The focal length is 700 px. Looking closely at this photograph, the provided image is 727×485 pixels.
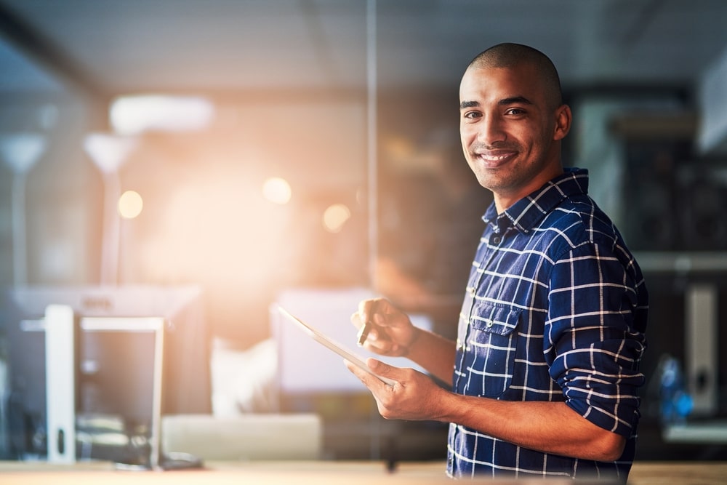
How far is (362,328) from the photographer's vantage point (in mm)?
1306

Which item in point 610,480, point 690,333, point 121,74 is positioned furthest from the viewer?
point 121,74

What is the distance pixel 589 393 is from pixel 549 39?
3.70 m

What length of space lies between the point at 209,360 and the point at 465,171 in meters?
3.29

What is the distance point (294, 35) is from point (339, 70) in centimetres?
65

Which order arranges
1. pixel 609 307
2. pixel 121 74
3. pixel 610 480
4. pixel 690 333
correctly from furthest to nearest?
pixel 121 74, pixel 690 333, pixel 609 307, pixel 610 480

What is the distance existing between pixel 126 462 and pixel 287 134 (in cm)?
355

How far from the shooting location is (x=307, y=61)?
15.1 feet

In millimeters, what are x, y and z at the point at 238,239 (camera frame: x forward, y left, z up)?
(4922, 878, 20)

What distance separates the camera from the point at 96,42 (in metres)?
4.35

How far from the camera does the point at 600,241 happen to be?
105cm

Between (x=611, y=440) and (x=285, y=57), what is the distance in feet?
12.8

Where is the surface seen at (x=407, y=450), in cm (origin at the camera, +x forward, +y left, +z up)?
(230, -14, -68)

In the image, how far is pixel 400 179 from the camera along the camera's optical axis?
505 centimetres

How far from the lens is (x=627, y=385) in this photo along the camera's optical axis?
39.9 inches

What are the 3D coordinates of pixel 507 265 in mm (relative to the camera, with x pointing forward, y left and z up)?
(1197, -247, -39)

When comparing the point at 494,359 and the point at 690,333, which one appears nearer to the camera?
the point at 494,359

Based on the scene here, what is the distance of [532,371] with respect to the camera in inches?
44.1

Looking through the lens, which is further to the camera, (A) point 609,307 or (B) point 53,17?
(B) point 53,17

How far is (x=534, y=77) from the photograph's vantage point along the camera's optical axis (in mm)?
1214

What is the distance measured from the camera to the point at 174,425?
1.92 meters

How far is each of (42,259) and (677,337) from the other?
4.19 meters
